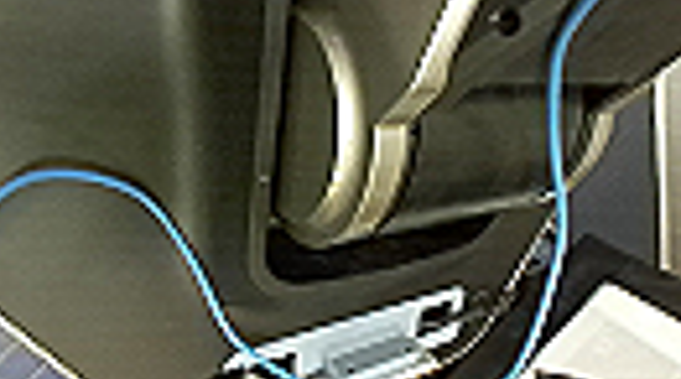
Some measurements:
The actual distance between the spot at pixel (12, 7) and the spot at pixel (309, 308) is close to 234 millimeters.
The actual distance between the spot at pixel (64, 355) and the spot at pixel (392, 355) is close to 219 millimeters.
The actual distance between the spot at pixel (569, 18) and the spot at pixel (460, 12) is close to 35 millimeters.
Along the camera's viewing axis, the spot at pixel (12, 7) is 181 millimeters out.
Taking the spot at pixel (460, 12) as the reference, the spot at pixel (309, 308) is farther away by 156 millimeters.
